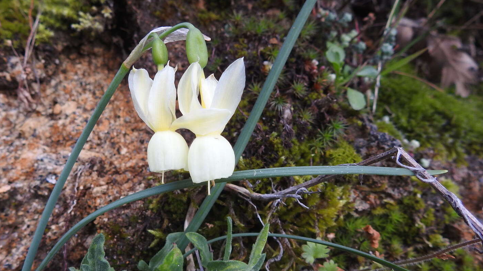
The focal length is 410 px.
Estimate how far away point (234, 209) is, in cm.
15.1
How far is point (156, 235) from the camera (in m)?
0.15
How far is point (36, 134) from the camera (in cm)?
16.5
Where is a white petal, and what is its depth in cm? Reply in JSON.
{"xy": [163, 100], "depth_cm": 11.1}
